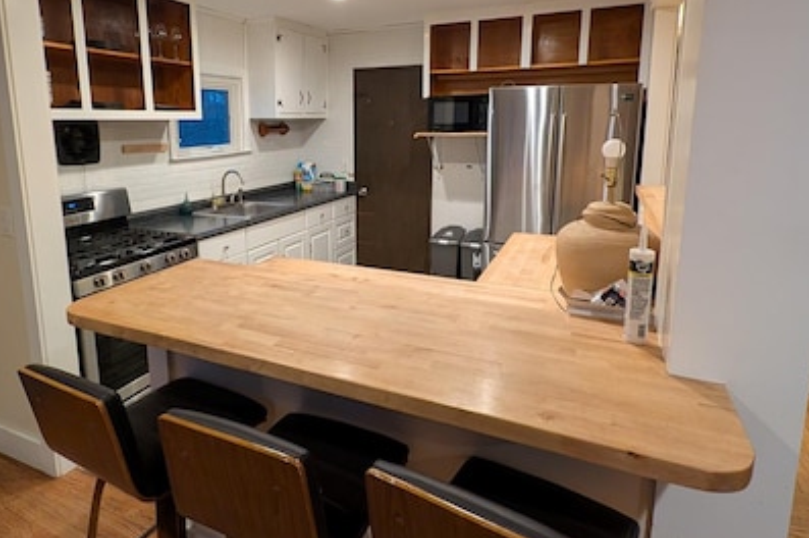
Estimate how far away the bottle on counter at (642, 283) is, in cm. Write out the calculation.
Edges: (645, 226), (634, 343)
Actual size: about 27.1 cm
Size in the image = sqrt((645 - 634)^2 + (343 - 226)^2) = 118 px
Focal length: about 500 px
Depth = focal length * actual size / size in the image = 500 * 27.1 / 118 = 114.8 cm
